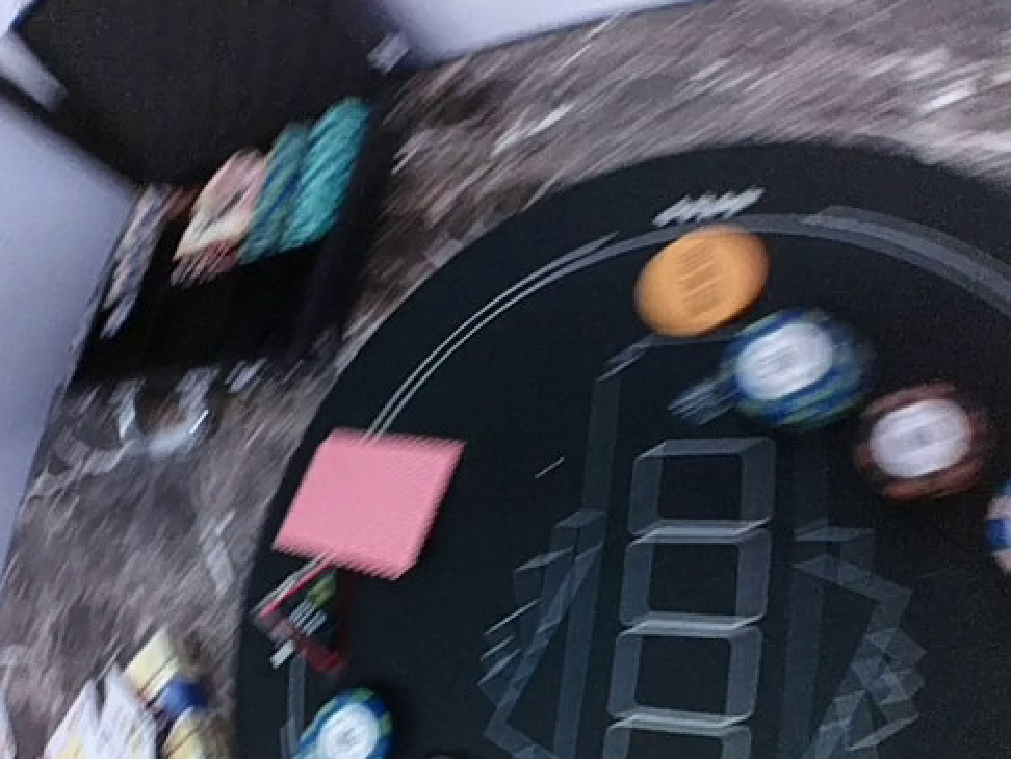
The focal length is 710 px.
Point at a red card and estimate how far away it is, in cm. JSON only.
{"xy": [371, 500], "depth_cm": 34.2}
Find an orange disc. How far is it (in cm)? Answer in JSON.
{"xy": [700, 281], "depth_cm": 29.2}
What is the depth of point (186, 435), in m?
0.43
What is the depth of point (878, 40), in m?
0.29
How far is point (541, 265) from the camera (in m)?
0.34
